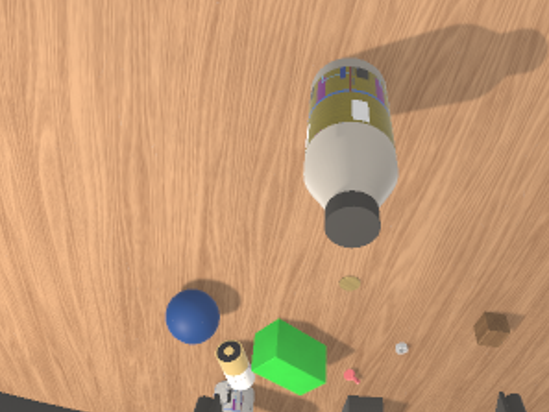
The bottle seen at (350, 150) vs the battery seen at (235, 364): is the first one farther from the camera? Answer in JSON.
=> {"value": false}
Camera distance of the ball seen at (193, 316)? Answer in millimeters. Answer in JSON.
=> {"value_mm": 519}
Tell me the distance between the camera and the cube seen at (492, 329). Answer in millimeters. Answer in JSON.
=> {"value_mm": 531}
